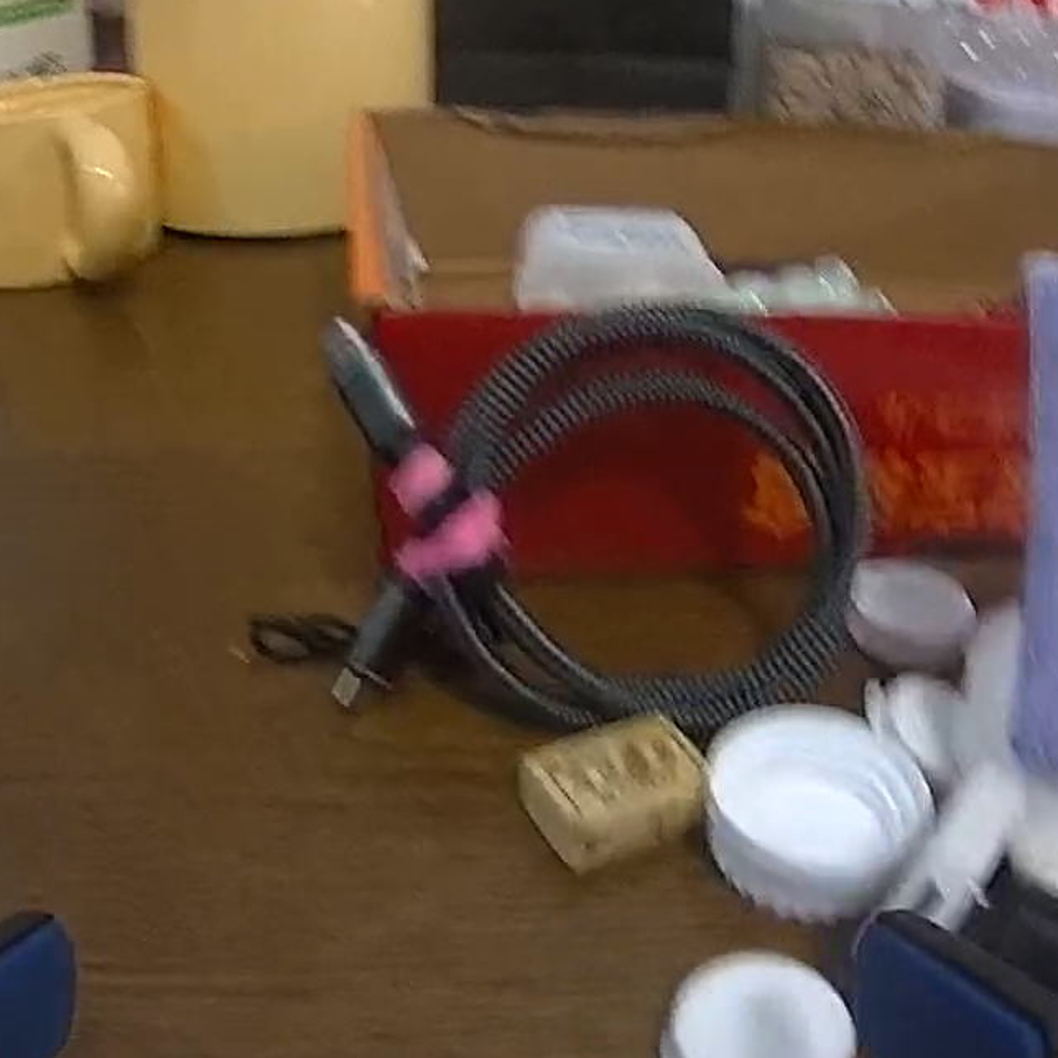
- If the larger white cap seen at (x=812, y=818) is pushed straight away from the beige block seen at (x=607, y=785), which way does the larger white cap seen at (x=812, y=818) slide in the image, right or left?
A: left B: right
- B
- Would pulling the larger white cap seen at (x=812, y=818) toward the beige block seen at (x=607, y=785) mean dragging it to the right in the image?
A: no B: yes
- A
